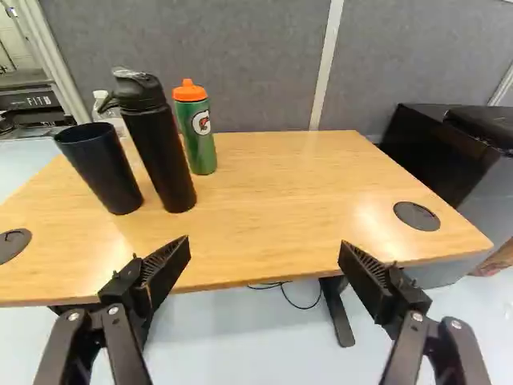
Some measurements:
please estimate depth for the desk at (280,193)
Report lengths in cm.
About 47.5 centimetres from the camera.
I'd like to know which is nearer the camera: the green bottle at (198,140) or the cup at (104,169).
the cup
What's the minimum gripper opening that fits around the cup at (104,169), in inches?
Looks like 3.4 inches.
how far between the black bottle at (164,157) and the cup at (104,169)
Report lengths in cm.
About 11.2 centimetres, straight-line.
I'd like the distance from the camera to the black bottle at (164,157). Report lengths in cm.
Close to 33.2 centimetres.
